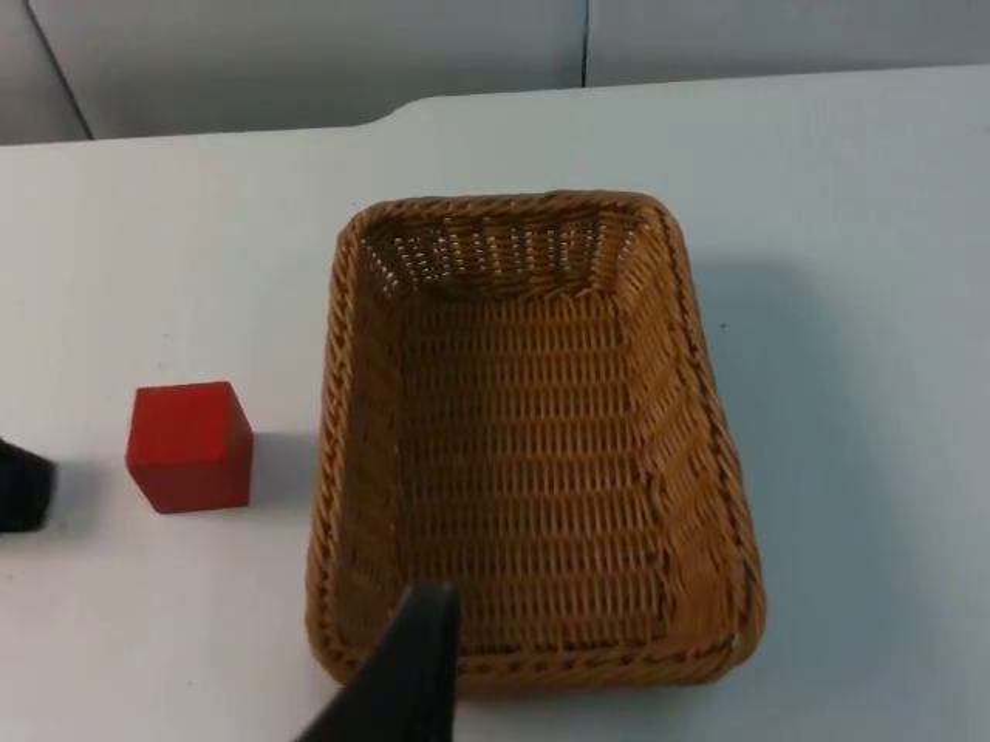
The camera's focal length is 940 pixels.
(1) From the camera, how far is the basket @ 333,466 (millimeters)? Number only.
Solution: 457
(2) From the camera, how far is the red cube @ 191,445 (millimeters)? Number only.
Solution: 479
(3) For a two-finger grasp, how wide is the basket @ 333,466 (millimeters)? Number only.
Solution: 200
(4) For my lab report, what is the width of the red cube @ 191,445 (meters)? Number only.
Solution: 0.069
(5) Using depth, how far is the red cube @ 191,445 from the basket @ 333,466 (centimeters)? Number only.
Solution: 7.9
